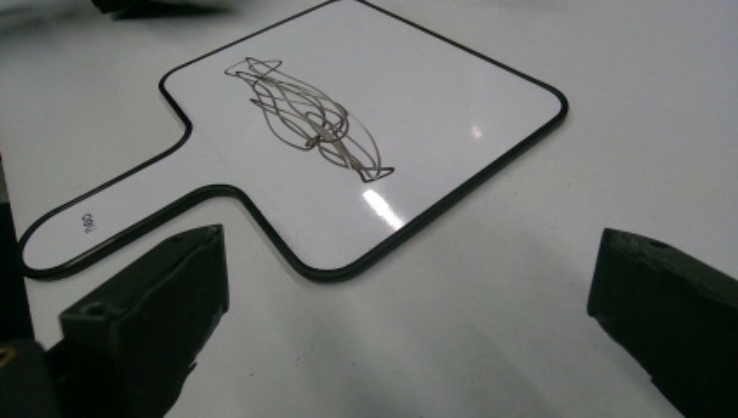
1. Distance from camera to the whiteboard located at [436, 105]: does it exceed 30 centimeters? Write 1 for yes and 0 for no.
0
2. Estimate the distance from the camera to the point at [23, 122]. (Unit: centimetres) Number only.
24.3
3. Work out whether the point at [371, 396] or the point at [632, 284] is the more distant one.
point at [371, 396]
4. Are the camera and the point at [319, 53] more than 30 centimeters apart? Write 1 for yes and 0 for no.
0
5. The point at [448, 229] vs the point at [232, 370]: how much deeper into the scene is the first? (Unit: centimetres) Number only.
2.6
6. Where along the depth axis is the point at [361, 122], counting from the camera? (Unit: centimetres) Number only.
19.9
